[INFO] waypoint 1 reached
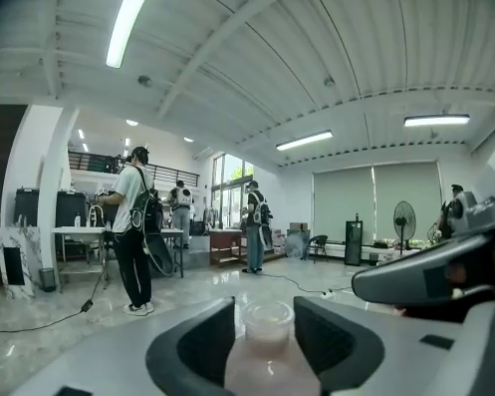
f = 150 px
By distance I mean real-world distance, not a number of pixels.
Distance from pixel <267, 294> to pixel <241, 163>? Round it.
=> 5.0 m
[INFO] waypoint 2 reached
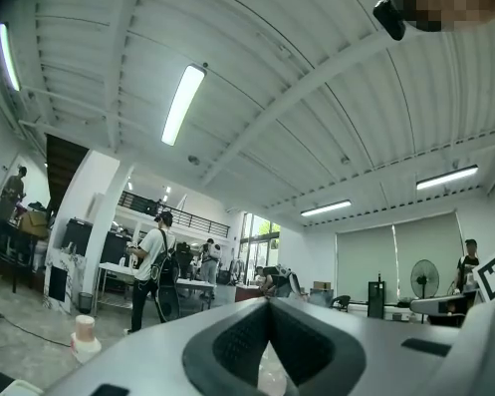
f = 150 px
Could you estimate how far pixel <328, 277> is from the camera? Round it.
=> 4.0 m
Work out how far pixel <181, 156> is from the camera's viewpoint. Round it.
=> 2.9 m
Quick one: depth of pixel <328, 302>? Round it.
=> 3.3 m
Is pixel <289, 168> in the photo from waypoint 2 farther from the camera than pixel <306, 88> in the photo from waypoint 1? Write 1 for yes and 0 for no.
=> 1
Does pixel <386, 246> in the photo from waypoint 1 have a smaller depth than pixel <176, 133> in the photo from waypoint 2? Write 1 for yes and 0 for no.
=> 0
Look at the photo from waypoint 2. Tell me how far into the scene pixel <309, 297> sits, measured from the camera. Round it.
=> 3.7 m
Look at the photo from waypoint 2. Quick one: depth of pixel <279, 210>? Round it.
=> 4.0 m
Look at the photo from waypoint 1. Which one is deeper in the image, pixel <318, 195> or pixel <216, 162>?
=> Pixel <216, 162>
